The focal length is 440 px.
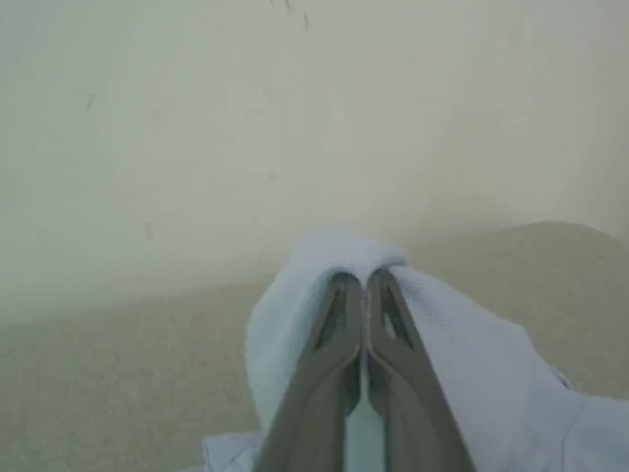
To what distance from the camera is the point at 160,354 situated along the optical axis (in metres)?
0.31

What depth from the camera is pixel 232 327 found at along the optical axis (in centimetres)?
33.6

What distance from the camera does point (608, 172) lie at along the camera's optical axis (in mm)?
698

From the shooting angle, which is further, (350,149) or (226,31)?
(350,149)

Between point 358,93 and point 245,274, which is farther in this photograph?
point 245,274

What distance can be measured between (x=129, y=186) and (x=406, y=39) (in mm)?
302

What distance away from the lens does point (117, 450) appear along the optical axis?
0.24 metres

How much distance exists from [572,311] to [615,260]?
0.16 meters

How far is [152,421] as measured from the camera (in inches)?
10.28

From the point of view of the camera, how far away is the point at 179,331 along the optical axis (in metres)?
0.33

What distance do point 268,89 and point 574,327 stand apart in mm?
350

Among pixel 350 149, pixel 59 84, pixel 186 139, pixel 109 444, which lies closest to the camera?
pixel 109 444

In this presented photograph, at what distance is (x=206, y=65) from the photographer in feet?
1.28

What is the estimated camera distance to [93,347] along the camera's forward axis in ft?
1.03

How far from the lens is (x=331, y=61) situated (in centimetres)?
42.4

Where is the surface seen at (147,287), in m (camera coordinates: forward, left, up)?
(0.504, 0.177, -0.055)

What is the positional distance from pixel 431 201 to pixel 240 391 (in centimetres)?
38.2

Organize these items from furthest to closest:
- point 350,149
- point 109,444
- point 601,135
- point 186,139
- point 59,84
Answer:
point 601,135, point 350,149, point 186,139, point 59,84, point 109,444

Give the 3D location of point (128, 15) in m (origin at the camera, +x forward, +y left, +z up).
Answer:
(0.352, 0.142, 0.169)

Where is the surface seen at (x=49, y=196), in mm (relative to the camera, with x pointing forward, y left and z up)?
(415, 229, 34)

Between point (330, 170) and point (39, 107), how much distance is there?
0.27m

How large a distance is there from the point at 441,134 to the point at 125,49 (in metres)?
0.34

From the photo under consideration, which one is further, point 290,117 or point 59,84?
point 290,117
